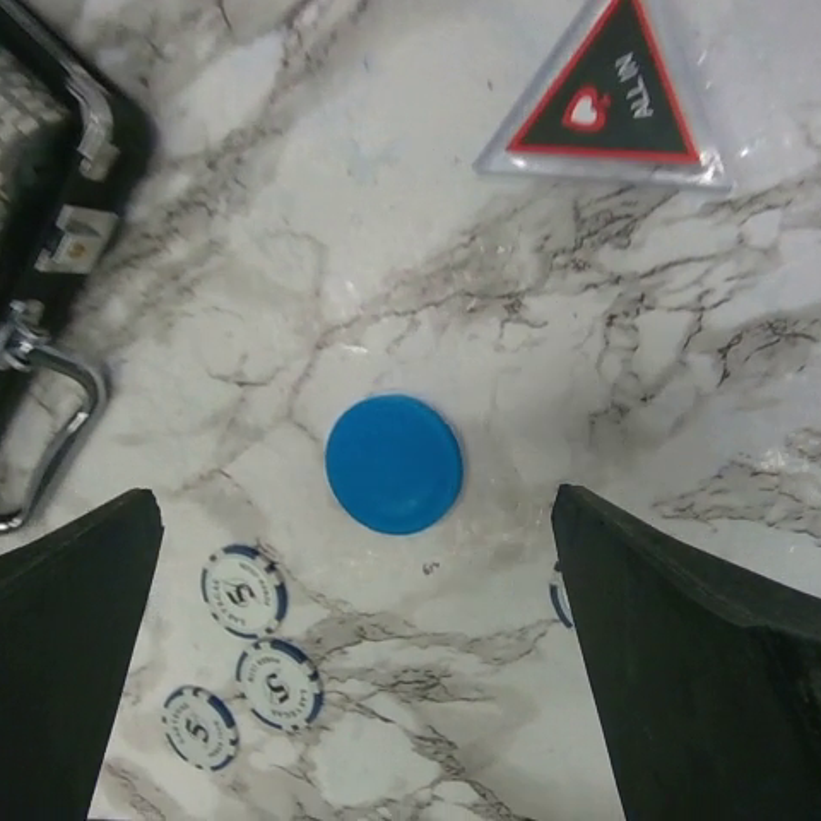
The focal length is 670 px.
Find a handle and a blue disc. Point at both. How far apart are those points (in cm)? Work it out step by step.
Handle: at (23, 346), depth ~ 25.8 cm
Blue disc: at (395, 471), depth ~ 23.6 cm
Offset across the image ~ 15.1 cm
Depth offset = 25.8 - 23.6 = 2.2 cm
Total distance = sqrt(offset across the image**2 + depth offset**2) = sqrt(15.1**2 + 2.2**2) = 15.3 cm
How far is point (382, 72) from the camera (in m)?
0.216
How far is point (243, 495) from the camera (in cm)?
26.8
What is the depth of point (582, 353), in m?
0.208
